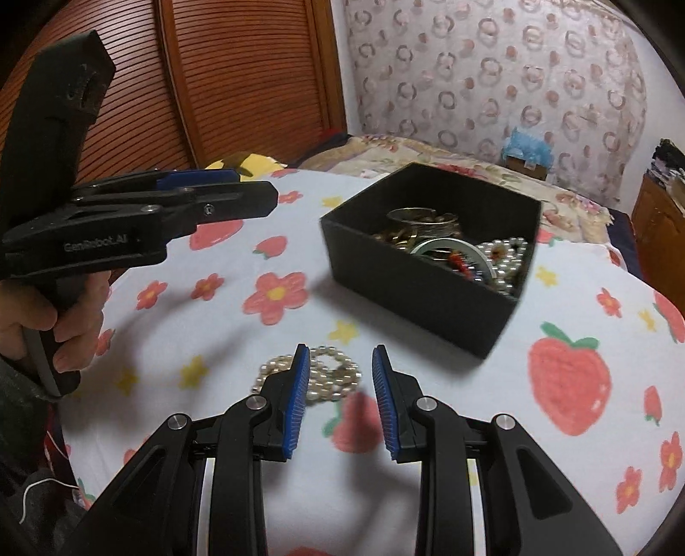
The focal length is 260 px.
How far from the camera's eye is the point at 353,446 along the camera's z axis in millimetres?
121

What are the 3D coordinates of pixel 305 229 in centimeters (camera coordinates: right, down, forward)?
(-3.6, -6.1, 26.6)

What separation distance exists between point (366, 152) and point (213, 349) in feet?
3.851

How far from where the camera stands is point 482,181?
188mm

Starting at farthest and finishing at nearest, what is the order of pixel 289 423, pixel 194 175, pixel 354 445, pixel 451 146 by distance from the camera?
pixel 451 146 > pixel 194 175 > pixel 354 445 > pixel 289 423

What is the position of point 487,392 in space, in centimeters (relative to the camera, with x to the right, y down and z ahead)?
(8.6, 6.1, 12.8)

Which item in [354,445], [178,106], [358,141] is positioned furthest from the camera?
[358,141]

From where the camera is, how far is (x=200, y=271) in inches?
9.63

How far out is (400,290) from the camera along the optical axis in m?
0.156

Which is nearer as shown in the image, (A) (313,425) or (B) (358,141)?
(A) (313,425)

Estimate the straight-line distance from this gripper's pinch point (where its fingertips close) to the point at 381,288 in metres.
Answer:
0.059

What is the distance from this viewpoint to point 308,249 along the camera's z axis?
0.793ft

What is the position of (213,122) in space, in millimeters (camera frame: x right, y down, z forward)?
(-440, -572, 696)

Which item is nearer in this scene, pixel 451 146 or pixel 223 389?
pixel 223 389

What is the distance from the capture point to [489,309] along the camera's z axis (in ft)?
0.381

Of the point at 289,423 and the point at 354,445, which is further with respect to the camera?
the point at 354,445

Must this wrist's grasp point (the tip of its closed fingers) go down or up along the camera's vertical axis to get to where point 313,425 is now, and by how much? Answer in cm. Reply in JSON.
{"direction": "down", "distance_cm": 4.0}

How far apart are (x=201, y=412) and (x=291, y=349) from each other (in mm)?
77

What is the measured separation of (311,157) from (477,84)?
1.380 m

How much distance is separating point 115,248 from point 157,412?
13.9 cm

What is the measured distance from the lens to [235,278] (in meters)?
0.228

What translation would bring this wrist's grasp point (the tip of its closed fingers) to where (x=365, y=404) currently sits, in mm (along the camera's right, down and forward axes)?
(12, 29, 8)

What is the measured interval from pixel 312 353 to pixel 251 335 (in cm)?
5.2

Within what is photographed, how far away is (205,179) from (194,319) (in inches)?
4.55

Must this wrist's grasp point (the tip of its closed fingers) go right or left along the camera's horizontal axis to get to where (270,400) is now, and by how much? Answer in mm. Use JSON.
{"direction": "left", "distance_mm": 25}

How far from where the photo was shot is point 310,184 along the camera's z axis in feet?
1.142

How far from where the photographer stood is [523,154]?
4.289 ft
